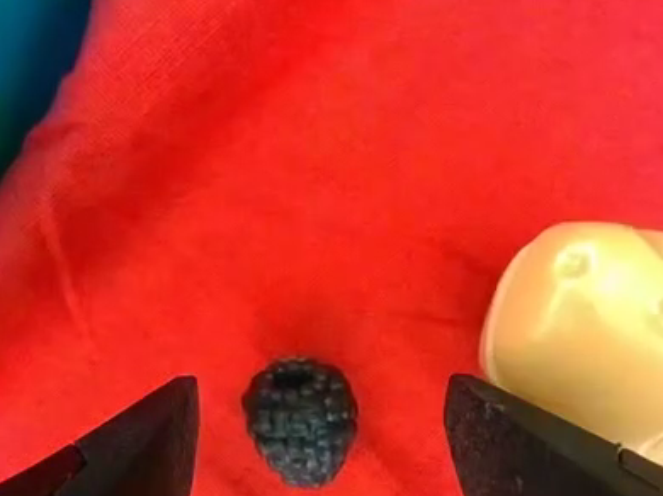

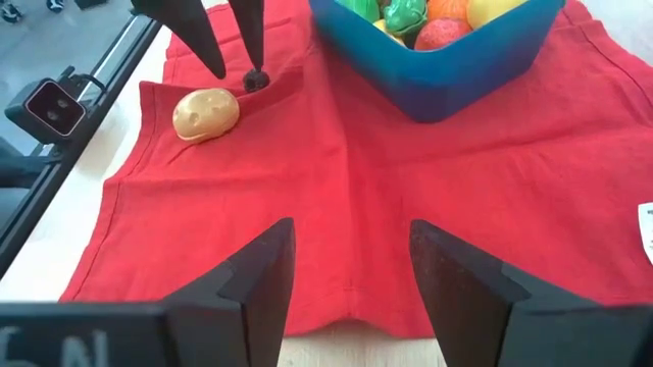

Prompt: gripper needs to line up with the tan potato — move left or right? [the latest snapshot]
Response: Left.

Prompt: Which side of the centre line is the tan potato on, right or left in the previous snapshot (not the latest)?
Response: Right.

